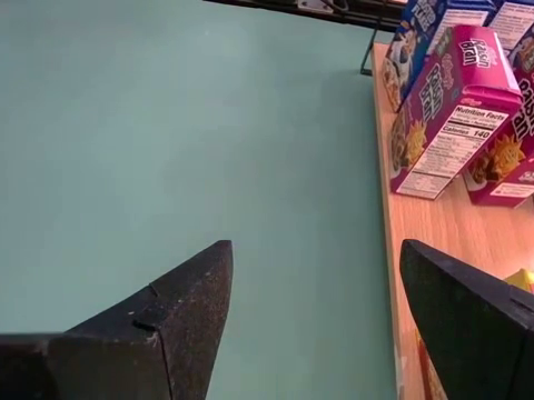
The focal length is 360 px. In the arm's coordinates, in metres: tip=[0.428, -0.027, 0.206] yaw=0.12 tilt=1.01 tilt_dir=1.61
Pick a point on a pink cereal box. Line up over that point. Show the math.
Pink cereal box: pixel (463, 100)
Going straight down, the gripper lands at: (272, 381)
Offset right in the picture ≈ 0.104 m
Offset up in the picture ≈ 0.137 m
Picture right, in the arm's axes = (cos(yaw), sin(yaw)) = (cos(0.12), sin(0.12)) = (0.993, 0.120)
Picture up, in the arm's axes = (-sin(yaw), cos(yaw)) = (-0.120, 0.993)
Move = offset right * picture right + offset up * picture up = 0.104 * (0.993, 0.120) + 0.137 * (-0.120, 0.993) = (0.087, 0.149) m
New position = tip + move = (0.428, -0.027) + (0.087, 0.149) = (0.515, 0.122) m
Length of the move = sqrt(0.087^2 + 0.149^2) = 0.173 m
Lined up before moving (within 0.02 m)? 0.173 >= 0.02, so no
